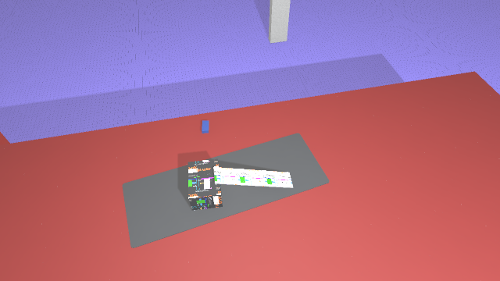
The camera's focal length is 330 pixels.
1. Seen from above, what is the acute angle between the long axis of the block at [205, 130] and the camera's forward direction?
2 deg.
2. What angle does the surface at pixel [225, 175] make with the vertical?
73 deg.
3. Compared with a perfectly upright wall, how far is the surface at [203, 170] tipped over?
90 deg.
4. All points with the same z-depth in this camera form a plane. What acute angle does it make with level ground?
41 deg.
